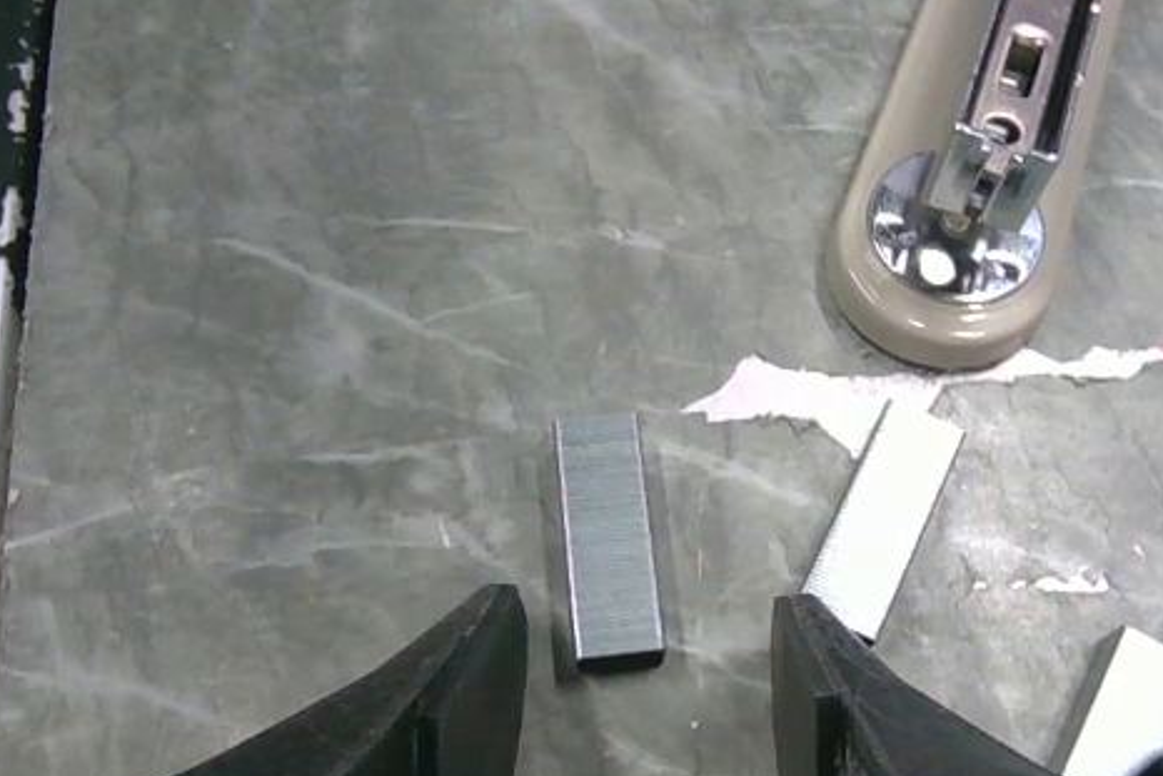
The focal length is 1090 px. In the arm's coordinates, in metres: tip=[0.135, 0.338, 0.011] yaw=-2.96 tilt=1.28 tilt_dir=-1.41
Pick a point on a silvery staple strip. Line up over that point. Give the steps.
Silvery staple strip: pixel (884, 512)
Spot straight below the gripper: (646, 622)
Offset right in the picture ≈ 0.033 m
Offset up in the picture ≈ 0.016 m
Picture right, in the arm's axes = (cos(yaw), sin(yaw)) = (cos(-2.96), sin(-2.96)) = (-0.984, -0.181)
Picture up, in the arm's axes = (-sin(yaw), cos(yaw)) = (0.181, -0.984)
Move = offset right × picture right + offset up × picture up = 0.033 × (-0.984, -0.181) + 0.016 × (0.181, -0.984) = (-0.030, -0.022) m
Target = tip + move = (0.135, 0.338) + (-0.030, -0.022) = (0.105, 0.316) m
Length of the move = √((-0.030)² + (-0.022)²) = 0.037 m
Lined up to begin with (within 0.02 m)? 0.037 ≥ 0.02, so no
